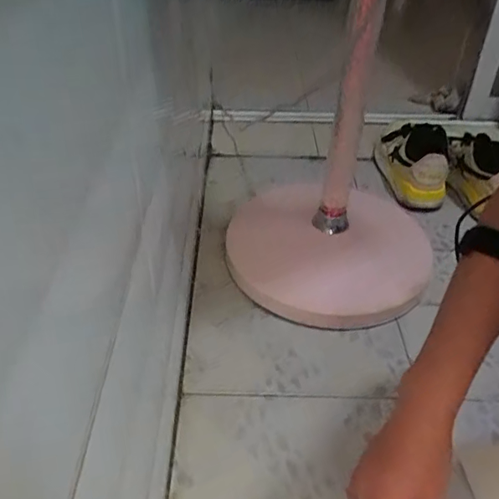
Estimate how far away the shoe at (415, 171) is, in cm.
106.3
